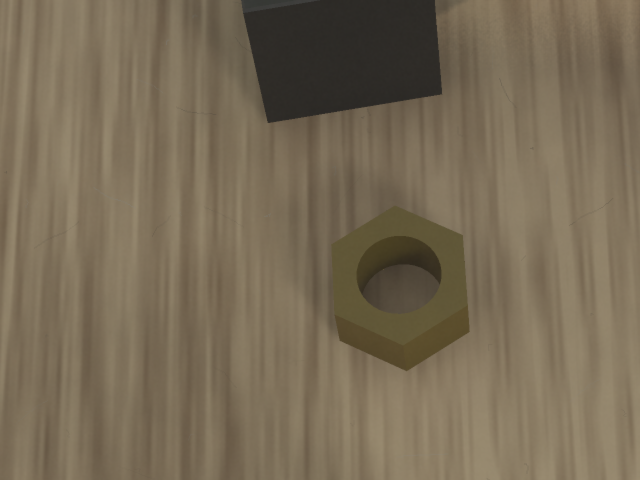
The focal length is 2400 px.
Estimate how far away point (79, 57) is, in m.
0.758
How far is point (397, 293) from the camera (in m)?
0.715
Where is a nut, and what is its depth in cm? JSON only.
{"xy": [386, 250], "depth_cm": 70.8}
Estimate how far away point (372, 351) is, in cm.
70.4
